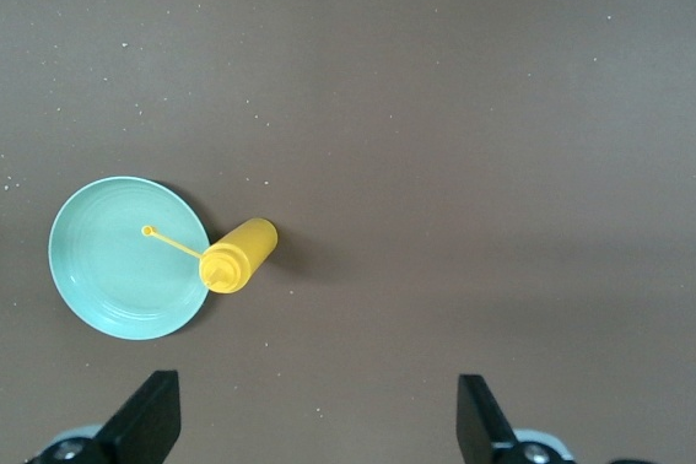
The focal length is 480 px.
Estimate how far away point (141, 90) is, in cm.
55.1
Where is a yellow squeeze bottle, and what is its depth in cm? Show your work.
Pixel: (232, 259)
Opposite edges: (222, 238), (255, 271)
Size in the image = √((255 - 222)² + (271 - 238)²) = 47 px
Actual size ≈ 4.2 cm
Distance = focal length · actual size / size in the image = 480 · 4.2 / 47 = 42.9 cm
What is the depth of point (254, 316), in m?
0.588
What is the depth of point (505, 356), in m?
0.579
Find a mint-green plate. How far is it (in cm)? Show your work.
Pixel: (128, 284)
Opposite edges: (128, 177), (128, 338)
Size in the image = 338 - 177 = 161 px
Actual size ≈ 19.6 cm
Distance = focal length · actual size / size in the image = 480 · 19.6 / 161 = 58.4 cm
